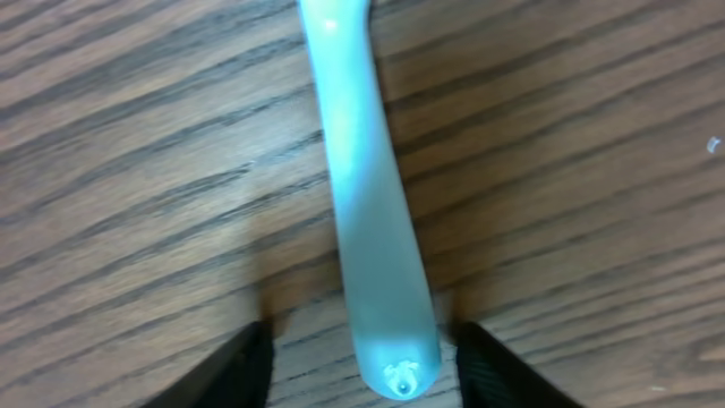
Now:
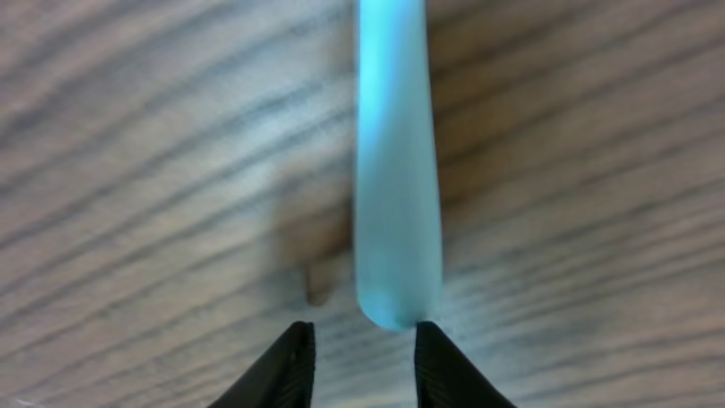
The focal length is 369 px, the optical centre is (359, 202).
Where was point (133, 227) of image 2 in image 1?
[62, 295]
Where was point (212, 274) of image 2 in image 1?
[142, 343]
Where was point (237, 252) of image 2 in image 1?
[167, 321]
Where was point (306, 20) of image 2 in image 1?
[232, 112]
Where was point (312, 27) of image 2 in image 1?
[238, 119]
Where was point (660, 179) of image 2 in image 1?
[570, 265]
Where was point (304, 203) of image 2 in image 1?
[232, 277]
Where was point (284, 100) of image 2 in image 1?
[213, 182]
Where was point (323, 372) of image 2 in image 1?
out of view
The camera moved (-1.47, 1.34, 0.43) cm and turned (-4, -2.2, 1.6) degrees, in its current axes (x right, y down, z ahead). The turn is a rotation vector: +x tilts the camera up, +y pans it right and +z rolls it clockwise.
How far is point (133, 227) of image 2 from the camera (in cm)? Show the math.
Same point in image 1: (62, 295)
Lens distortion: small
Without the rotation = (62, 295) rotated by (4, 2.2, -1.6) degrees = (91, 273)
Disparity in y = 273 − 227 = 46 px
Pixels from centre = 273 − 202 = 71 px
Depth = (focal length × move down − pixels from centre × move ahead) ÷ disparity = (369 × 1.34 − 71 × 0.43) ÷ 46 = (494.46 − 30.53) ÷ 46 = 463.93 ÷ 46 = 10.1 cm
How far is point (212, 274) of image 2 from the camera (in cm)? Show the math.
Same point in image 1: (142, 343)
Lens distortion: small
Without the rotation = (142, 343) rotated by (4, 2.2, -1.6) degrees = (169, 317)
Disparity in x = 169 − 212 = -43 px
Pixels from centre = 169 − 359 = -190 px
Depth = (focal length × move right − pixels from centre × move ahead) ÷ disparity = (369 × (-1.47) − (-190) × 0.43) ÷ (-43) = (-542.43 − (-81.7)) ÷ (-43) = -460.73 ÷ (-43) = 10.7 cm
